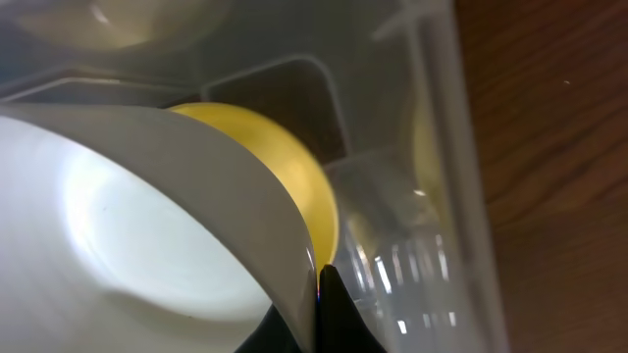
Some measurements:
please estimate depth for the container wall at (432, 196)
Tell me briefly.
Approximately 8 inches.
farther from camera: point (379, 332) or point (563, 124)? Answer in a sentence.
Point (379, 332), it's more distant.
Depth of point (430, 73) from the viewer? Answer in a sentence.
I'd estimate 7 inches.
